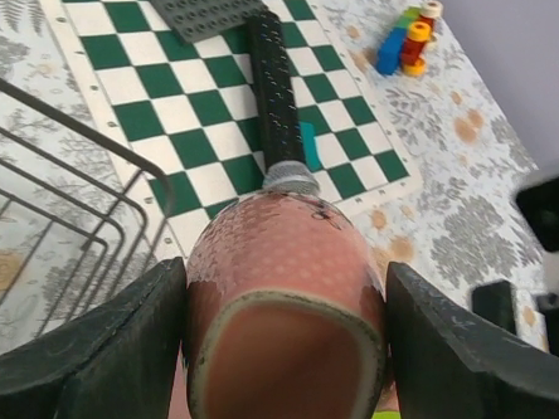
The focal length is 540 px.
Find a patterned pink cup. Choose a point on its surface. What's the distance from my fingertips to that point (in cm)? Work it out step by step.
Where the fingertips would meet: pixel (285, 274), depth ≈ 14.9 cm
Patterned pink cup: pixel (285, 345), depth ≈ 12.4 cm
Forward = object depth − fingertip depth = 12.4 − 14.9 = -2.5 cm
Right of the fingertips ≈ 0.0 cm
Down from the fingertips ≈ 1.3 cm
Distance = √(forward² + right² + down²) = √((-2.5)² + 0.0² + 1.3²) = 2.8 cm
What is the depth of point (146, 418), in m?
0.103
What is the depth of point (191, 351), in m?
0.129
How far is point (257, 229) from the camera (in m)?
0.147
